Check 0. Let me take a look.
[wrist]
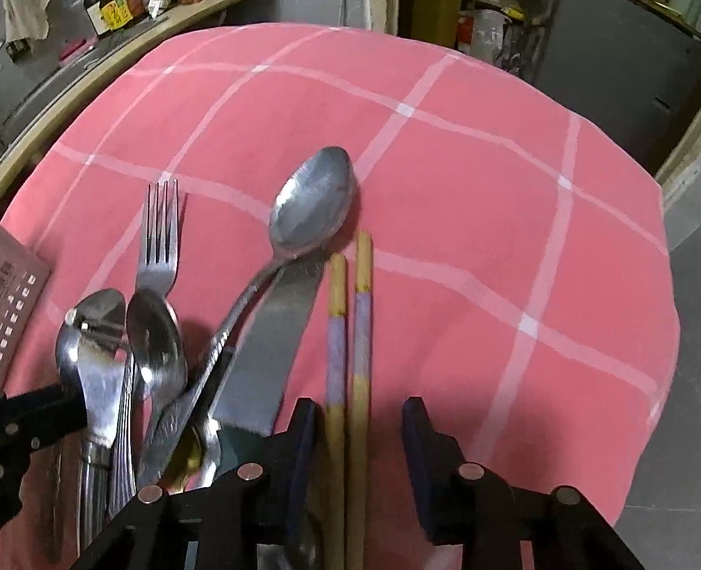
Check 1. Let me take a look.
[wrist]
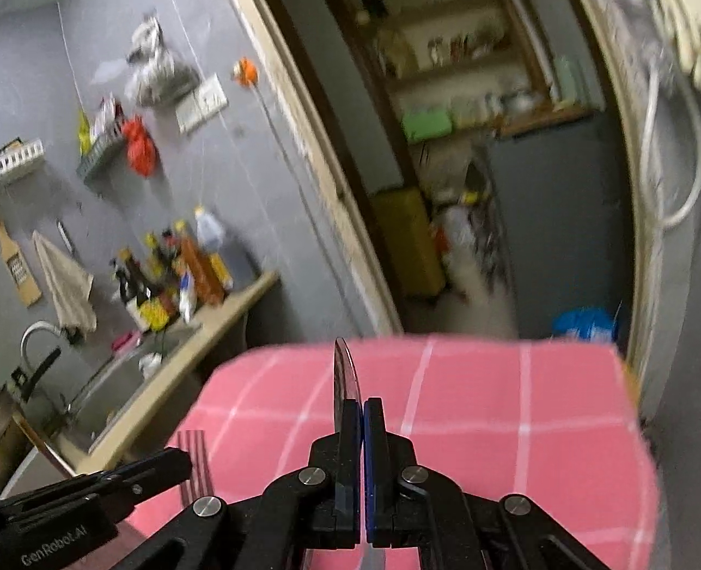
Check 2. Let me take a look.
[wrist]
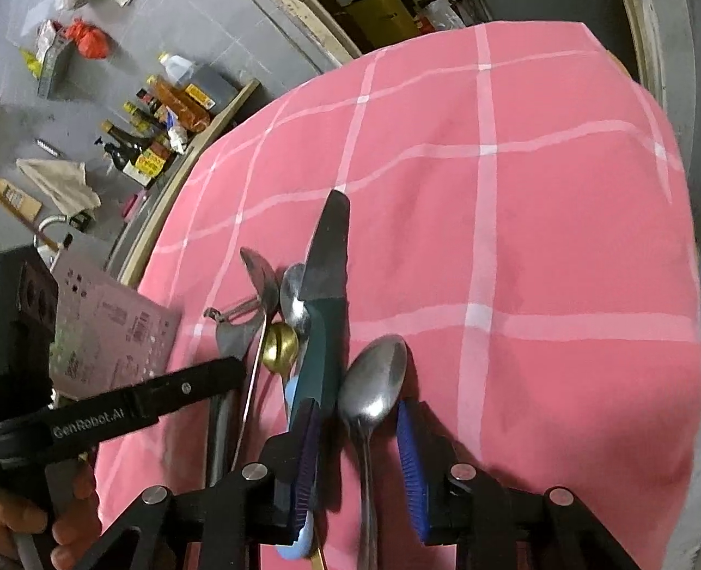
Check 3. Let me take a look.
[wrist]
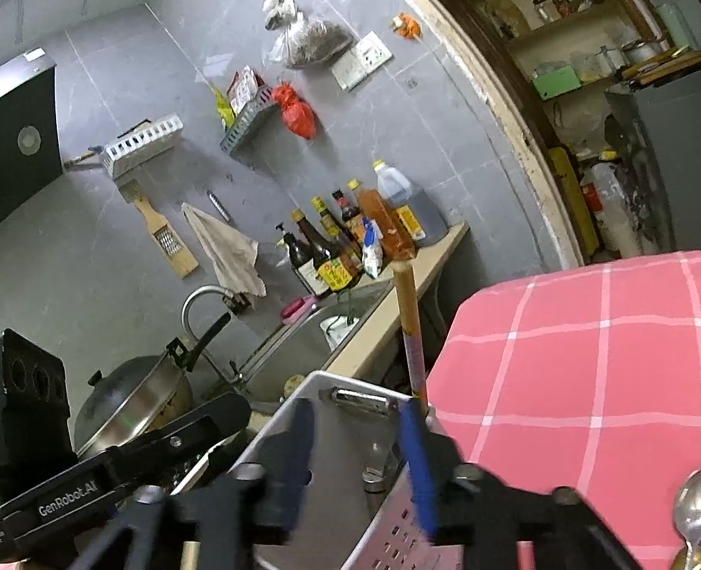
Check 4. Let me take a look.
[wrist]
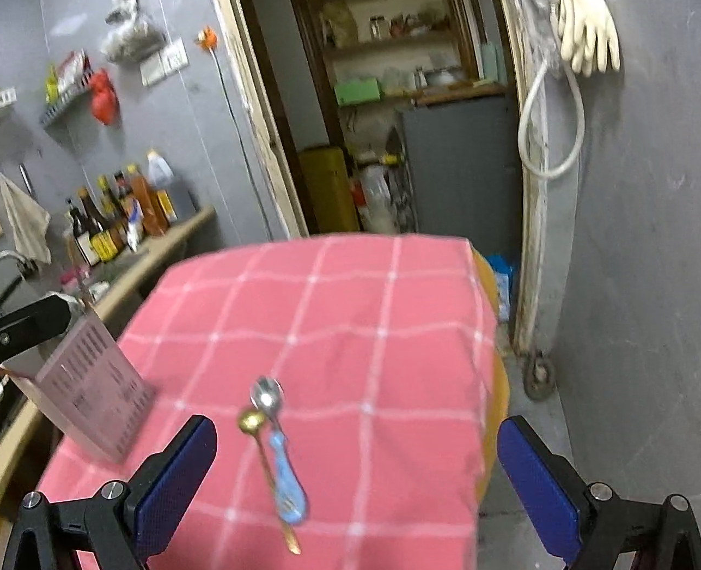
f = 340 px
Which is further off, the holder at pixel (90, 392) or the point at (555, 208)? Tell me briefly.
Looks like the point at (555, 208).

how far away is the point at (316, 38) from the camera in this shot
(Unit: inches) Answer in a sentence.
It's about 63.8 inches away.

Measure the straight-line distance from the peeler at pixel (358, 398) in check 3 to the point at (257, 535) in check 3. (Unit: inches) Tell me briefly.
Looks like 5.3 inches.

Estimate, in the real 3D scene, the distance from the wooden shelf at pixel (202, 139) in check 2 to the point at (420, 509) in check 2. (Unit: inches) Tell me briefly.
Close to 32.4 inches.

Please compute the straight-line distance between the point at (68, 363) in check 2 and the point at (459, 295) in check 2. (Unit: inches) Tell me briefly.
Around 10.6 inches.

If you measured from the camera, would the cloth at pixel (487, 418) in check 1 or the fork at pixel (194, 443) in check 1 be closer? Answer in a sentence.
That's the cloth.

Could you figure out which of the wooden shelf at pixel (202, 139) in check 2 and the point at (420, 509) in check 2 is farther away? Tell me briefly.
The wooden shelf at pixel (202, 139) in check 2.

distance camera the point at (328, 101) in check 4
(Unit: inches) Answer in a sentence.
It's roughly 71.4 inches from the lens.

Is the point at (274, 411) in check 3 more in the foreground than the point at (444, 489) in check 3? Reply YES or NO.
NO

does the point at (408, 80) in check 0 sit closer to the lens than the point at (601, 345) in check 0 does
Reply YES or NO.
NO

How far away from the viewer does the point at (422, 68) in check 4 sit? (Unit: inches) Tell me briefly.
Depth: 67.7 inches.

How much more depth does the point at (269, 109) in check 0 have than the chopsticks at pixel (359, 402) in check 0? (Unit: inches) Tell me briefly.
Around 2.5 inches, I think.

